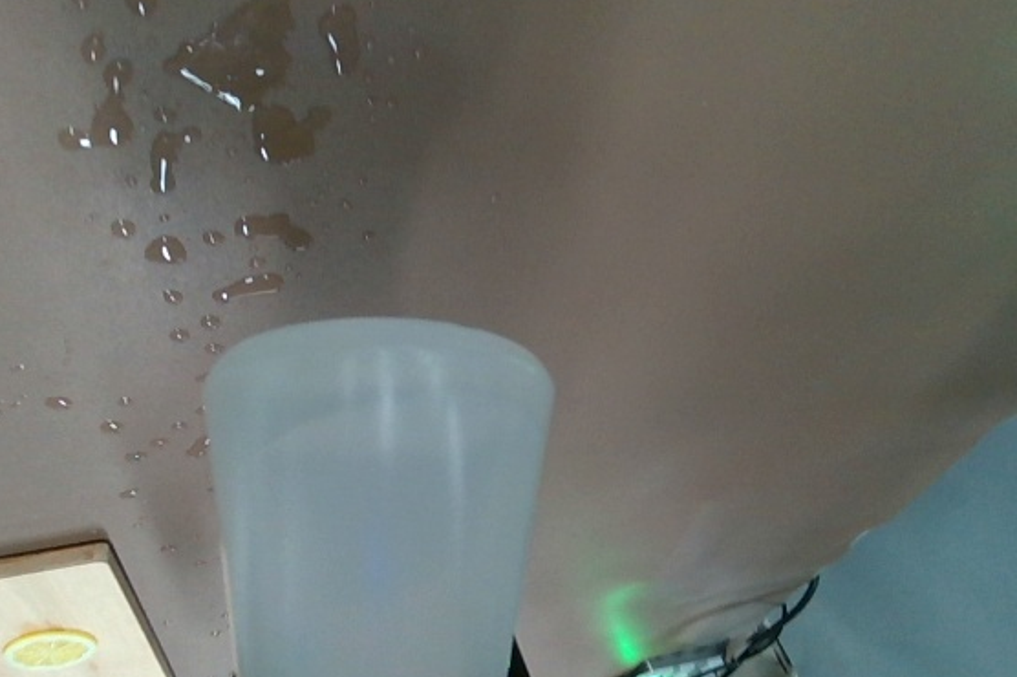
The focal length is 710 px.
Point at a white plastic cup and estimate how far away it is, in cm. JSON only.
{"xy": [377, 451], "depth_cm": 12.0}
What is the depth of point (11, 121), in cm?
24.5
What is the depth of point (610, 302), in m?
0.410
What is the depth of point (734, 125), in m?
0.335
